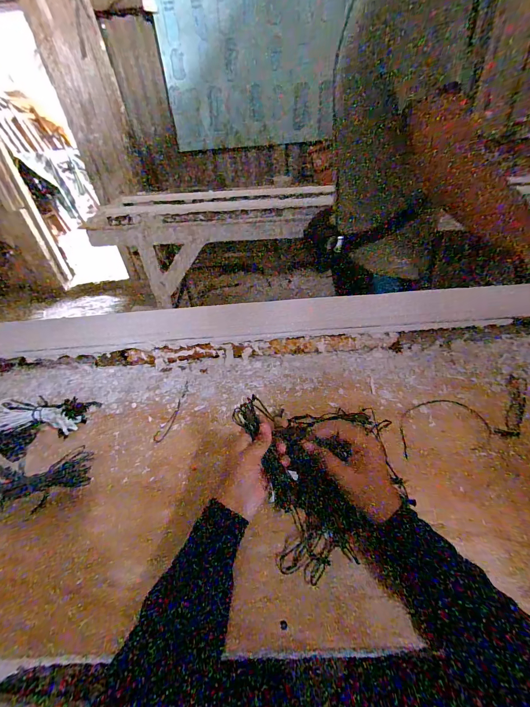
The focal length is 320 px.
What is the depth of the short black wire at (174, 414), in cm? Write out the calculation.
Edges: (188, 385), (154, 443)
Physical size ≈ 12.2 cm
Apparent size = √((188 - 154)² + (443 - 385)²) = 67 px
Distance = focal length · physical size / apparent size = 320 · 12.2 / 67 = 58.3 cm
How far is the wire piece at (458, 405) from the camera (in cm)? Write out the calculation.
Edges: (402, 453), (491, 426)
Physical size ≈ 15.3 cm
Apparent size = √((491 - 402)² + (453 - 426)²) = 93 px
Distance = focal length · physical size / apparent size = 320 · 15.3 / 93 = 52.6 cm
